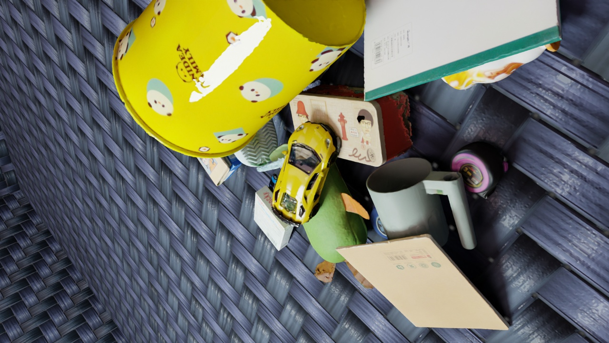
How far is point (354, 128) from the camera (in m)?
0.555
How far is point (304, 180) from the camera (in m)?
0.580
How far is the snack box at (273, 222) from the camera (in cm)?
81.4
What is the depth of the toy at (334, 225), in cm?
68.3
